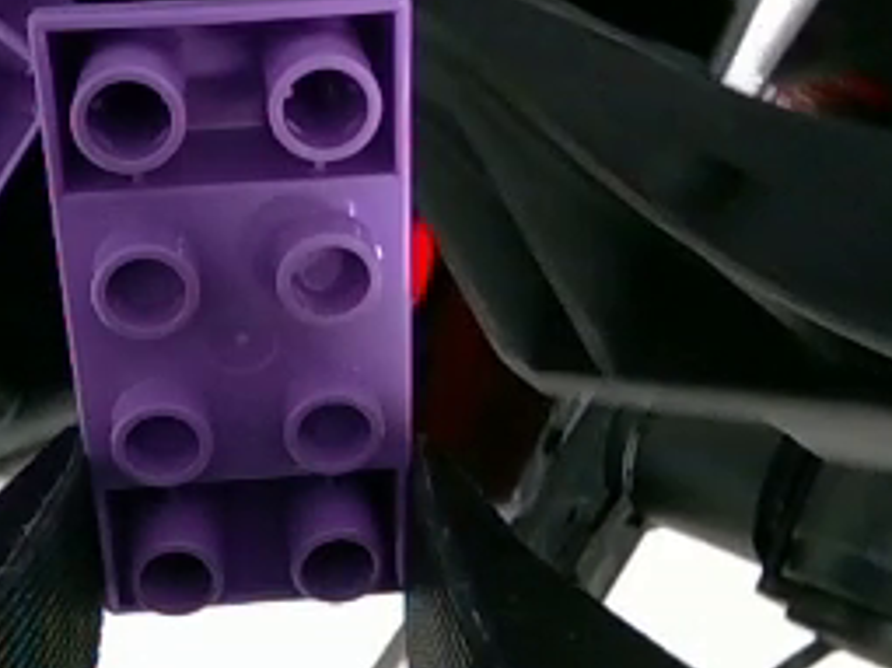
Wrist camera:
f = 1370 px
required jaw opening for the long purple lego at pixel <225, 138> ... 3cm.
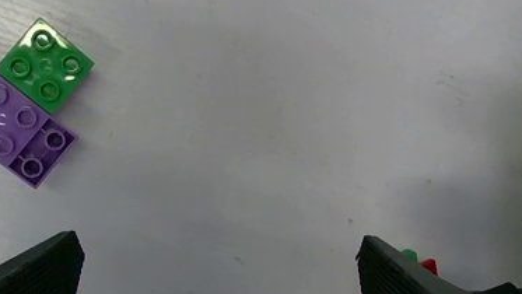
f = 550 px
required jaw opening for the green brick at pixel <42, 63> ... 3cm.
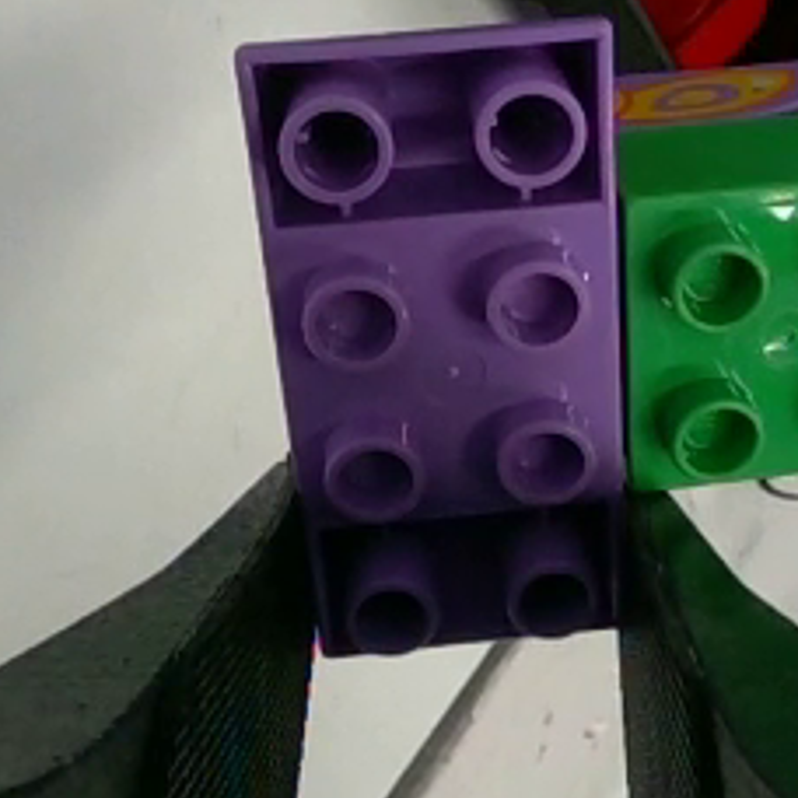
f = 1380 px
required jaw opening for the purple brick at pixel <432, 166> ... 3cm.
